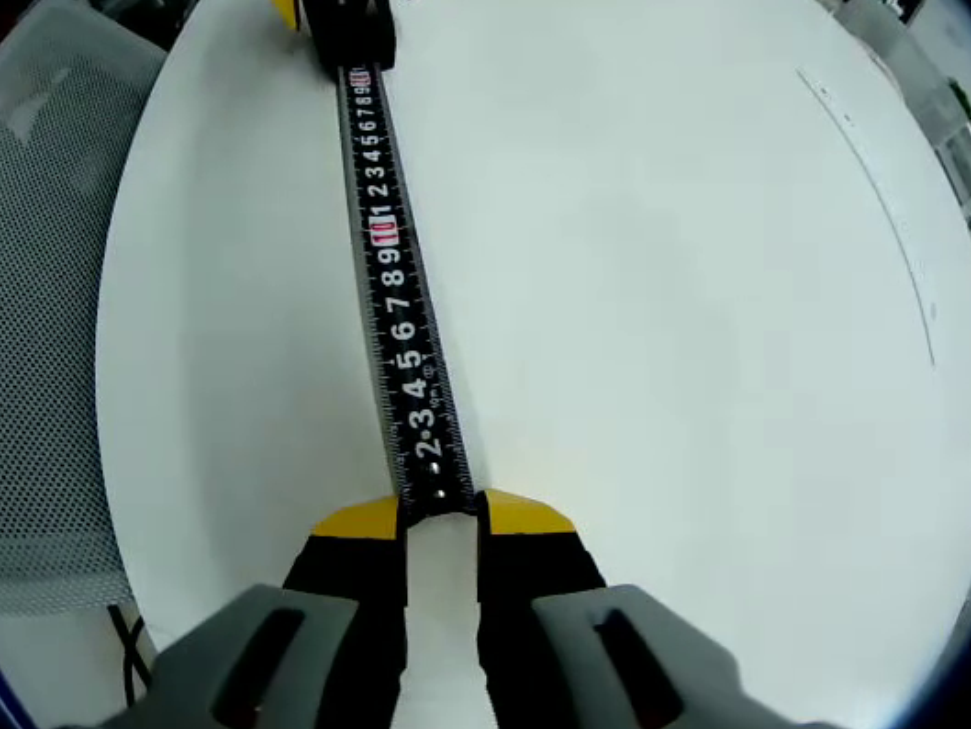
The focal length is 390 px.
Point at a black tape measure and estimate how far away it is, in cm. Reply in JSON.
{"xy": [413, 392], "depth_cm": 12.3}
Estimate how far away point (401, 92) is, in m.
0.182
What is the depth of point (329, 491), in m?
0.129
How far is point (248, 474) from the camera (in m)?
0.132
